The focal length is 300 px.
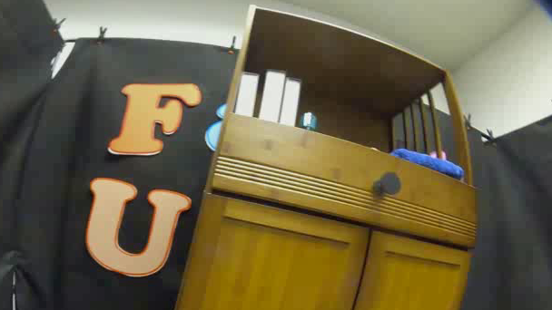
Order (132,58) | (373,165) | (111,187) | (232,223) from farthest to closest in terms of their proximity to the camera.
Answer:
(132,58) → (111,187) → (373,165) → (232,223)

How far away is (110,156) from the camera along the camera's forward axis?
2.710 ft

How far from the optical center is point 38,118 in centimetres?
74.8

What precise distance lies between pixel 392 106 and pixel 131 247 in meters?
1.05

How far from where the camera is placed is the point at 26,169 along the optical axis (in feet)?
2.21

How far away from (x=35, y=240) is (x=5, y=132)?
0.41m

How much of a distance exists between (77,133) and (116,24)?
64.2 cm

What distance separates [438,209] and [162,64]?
3.332 feet

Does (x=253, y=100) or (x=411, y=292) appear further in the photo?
(x=253, y=100)

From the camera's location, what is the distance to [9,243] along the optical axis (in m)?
0.56

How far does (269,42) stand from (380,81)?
38.0 centimetres

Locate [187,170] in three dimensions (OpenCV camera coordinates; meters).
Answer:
(-0.270, 0.053, 0.860)

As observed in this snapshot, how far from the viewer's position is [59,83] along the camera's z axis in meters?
0.85

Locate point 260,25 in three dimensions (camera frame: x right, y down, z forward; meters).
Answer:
(-0.016, -0.434, 0.785)

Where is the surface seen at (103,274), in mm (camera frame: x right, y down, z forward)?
(-525, 414, 706)

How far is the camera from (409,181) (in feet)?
1.75

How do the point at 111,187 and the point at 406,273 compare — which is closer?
the point at 406,273

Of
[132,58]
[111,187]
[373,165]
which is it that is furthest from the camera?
[132,58]

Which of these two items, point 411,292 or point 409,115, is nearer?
point 411,292

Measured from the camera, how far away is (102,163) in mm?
811

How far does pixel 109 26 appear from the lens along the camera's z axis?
104.5cm

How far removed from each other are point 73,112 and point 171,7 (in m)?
0.77

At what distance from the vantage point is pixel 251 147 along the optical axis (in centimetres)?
48.5
